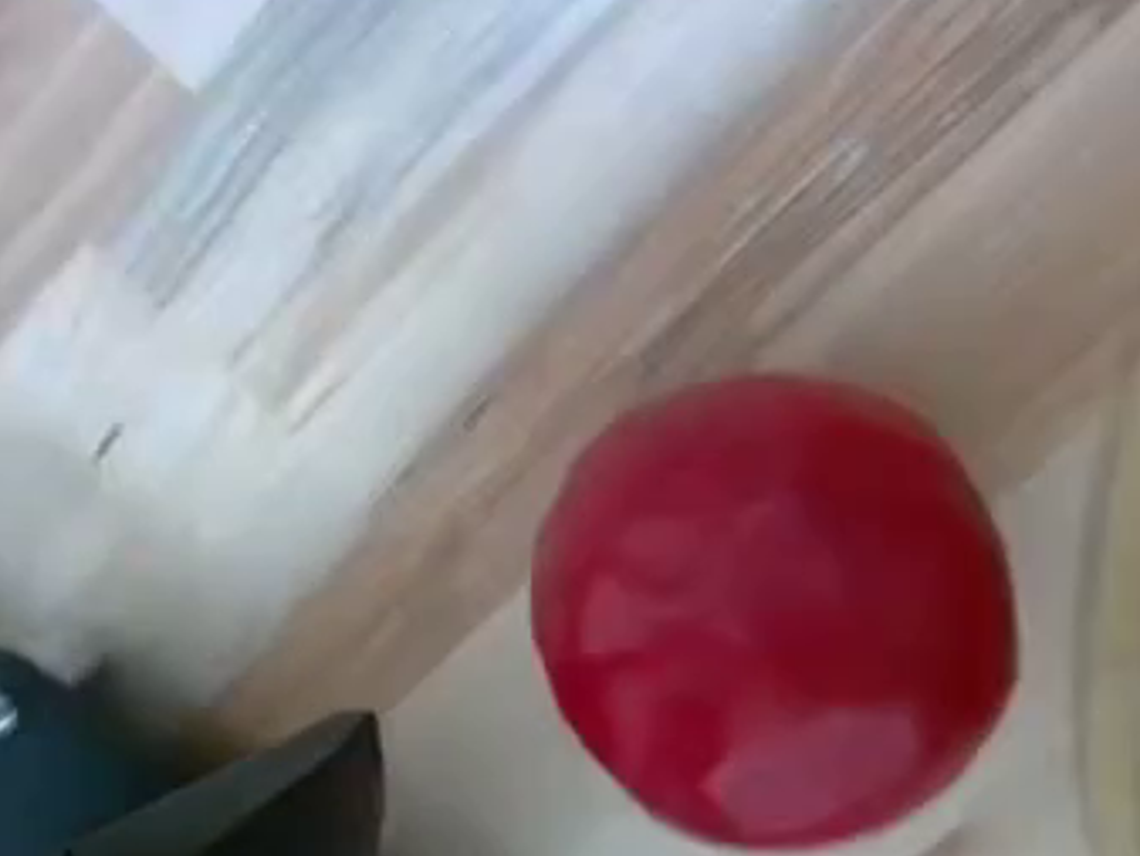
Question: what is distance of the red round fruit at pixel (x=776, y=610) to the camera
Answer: roughly 14cm

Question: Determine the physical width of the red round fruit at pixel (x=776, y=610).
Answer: roughly 7cm

